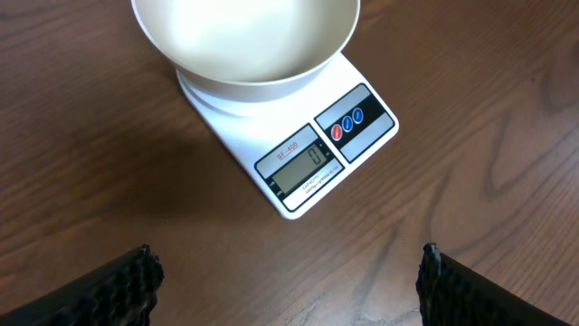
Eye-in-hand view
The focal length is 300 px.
(1) What is the Euclidean distance from the gripper fingertips to the white scale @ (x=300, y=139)?
Solution: Approx. 7.5 inches.
